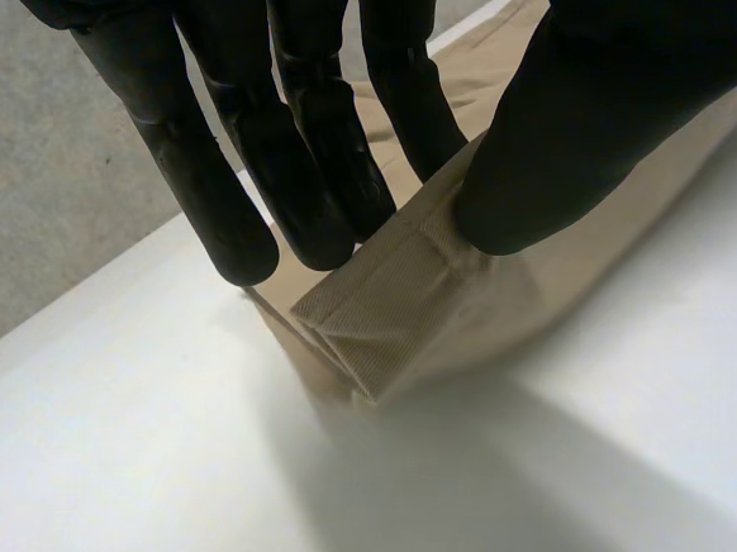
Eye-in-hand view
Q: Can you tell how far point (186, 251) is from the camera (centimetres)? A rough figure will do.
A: About 52 centimetres from the camera.
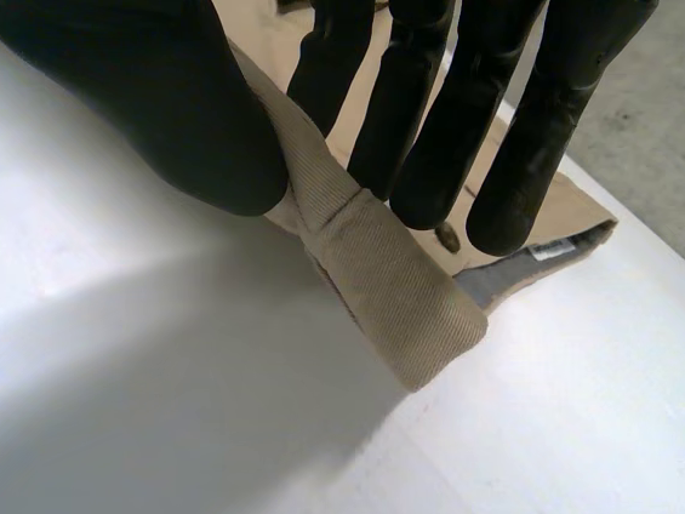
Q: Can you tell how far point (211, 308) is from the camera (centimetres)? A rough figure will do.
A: About 17 centimetres from the camera.
